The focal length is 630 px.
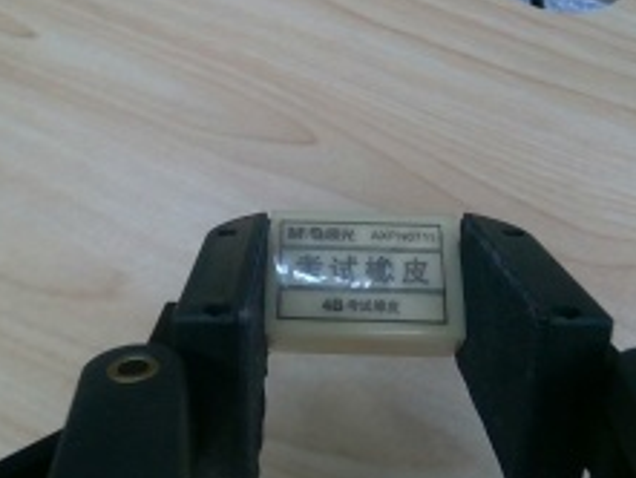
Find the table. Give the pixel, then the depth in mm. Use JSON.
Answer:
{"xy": [125, 113], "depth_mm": 182}

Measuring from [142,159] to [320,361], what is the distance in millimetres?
76

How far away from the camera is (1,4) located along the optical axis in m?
0.202

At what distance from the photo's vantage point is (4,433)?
14.1 cm

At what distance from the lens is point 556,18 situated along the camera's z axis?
0.200 meters

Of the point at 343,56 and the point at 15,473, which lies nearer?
the point at 15,473

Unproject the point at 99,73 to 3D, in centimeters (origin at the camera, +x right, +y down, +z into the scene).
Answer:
(-6.7, -5.1, 18.9)

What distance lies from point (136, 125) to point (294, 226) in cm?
9.0

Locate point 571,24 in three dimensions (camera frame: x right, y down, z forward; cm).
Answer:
(8.0, -6.8, 19.9)

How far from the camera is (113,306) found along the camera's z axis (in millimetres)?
156

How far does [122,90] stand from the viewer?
0.186m

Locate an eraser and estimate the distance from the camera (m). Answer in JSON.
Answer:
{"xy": [361, 283], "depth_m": 0.103}

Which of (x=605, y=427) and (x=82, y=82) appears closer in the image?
(x=605, y=427)

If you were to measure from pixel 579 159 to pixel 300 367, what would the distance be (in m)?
0.097

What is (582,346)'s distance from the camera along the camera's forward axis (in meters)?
0.074

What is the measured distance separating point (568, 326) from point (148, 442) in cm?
4.8

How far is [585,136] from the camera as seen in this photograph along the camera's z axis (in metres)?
0.180

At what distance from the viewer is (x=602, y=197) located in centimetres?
17.1

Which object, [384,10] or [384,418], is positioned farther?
[384,10]
